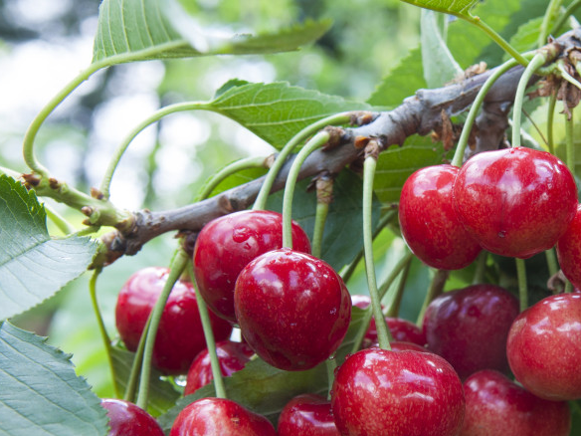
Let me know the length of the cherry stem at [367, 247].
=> about 1.5 inches
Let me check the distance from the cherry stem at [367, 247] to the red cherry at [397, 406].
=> about 1.3 inches
